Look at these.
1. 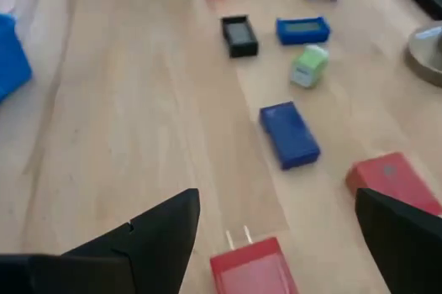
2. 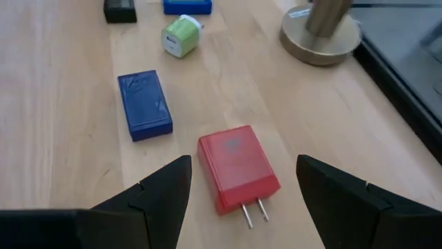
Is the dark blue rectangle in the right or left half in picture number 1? right
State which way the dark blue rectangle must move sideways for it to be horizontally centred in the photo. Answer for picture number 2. right
